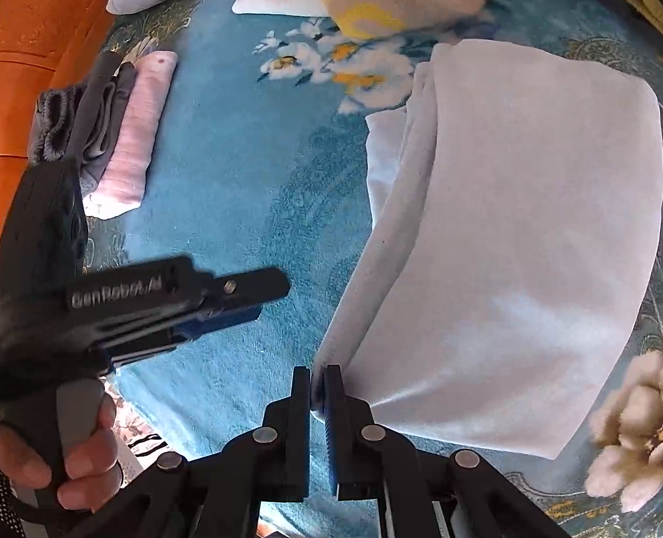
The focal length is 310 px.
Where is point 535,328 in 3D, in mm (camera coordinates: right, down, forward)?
(108, 28, 133)

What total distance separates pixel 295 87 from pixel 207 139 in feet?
0.400

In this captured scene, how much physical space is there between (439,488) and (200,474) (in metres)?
0.064

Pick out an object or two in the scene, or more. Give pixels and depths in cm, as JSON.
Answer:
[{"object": "teal floral blanket", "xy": [233, 164], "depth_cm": 28.3}, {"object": "pale blue-white garment", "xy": [512, 233], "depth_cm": 14.1}]

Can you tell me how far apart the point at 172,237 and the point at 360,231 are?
0.239m

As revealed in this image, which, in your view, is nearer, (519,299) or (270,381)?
(519,299)

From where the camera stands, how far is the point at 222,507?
0.048 metres

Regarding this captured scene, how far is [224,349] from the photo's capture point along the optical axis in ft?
0.959

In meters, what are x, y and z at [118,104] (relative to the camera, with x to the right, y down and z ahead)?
(-0.321, -0.268, 0.340)

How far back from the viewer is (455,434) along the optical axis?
147 mm

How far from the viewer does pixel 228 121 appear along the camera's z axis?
293mm

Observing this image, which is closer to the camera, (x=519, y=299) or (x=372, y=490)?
(x=372, y=490)

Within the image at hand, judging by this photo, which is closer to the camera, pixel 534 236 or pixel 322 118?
pixel 534 236

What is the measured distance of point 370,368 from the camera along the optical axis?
136 mm

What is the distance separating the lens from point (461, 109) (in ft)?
0.483

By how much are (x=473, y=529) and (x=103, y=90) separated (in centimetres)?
58.0

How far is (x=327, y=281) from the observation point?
0.237 meters

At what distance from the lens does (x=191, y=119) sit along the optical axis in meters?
0.331
